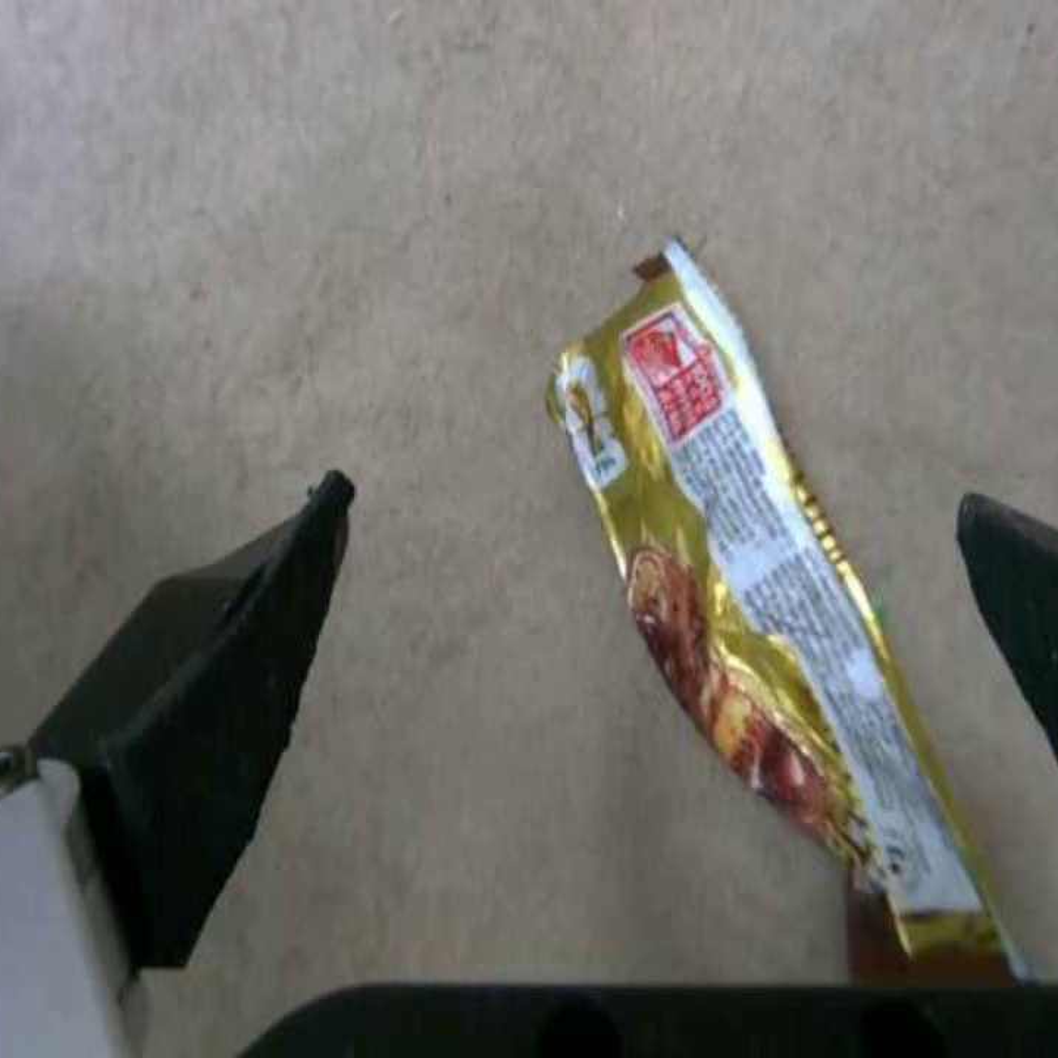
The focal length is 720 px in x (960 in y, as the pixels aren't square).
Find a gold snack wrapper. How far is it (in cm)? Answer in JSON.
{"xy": [741, 632], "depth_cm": 23.1}
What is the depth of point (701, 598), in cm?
23.3
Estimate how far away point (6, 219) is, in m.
0.314
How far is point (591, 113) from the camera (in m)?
0.297
